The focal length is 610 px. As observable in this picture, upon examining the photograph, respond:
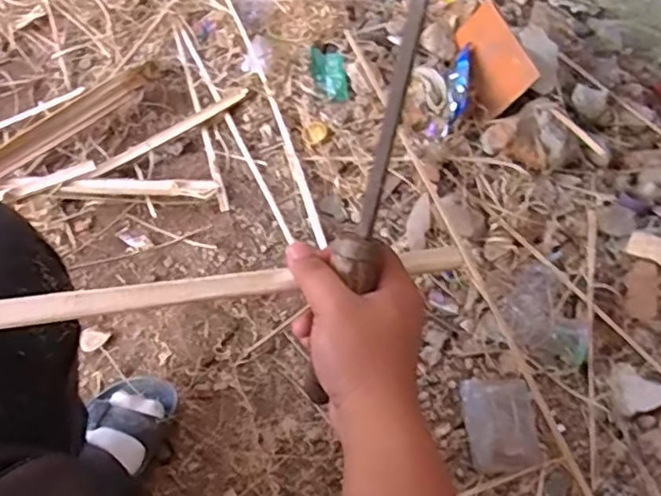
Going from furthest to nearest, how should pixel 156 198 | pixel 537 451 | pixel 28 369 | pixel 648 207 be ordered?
pixel 648 207, pixel 156 198, pixel 537 451, pixel 28 369

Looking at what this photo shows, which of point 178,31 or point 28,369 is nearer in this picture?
point 28,369

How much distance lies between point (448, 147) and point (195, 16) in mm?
529

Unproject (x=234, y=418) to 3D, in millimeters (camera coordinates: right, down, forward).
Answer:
(-127, 224, 796)

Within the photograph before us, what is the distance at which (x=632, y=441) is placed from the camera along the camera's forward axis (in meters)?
0.85

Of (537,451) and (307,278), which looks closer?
(307,278)

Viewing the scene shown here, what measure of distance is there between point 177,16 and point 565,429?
0.95 meters

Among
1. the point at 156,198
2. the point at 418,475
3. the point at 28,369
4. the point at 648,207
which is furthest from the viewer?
the point at 648,207

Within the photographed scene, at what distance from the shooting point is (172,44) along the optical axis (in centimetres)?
111.2

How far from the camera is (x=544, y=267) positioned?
951 mm

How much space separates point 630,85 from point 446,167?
1.481ft

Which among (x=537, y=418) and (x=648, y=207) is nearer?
(x=537, y=418)

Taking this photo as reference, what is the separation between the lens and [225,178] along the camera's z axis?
99.8 centimetres

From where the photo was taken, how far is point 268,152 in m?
1.03

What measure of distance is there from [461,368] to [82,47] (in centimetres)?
86.1

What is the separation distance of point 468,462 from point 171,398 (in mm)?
395

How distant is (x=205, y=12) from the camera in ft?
3.69

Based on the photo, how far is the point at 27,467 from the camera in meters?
0.36

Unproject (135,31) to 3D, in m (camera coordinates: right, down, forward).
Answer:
(-0.361, -0.401, 1.111)

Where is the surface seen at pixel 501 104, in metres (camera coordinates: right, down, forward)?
(0.289, -0.245, 1.063)

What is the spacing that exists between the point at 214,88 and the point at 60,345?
729mm

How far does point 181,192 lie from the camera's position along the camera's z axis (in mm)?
941

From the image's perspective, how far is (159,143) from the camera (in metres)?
1.01
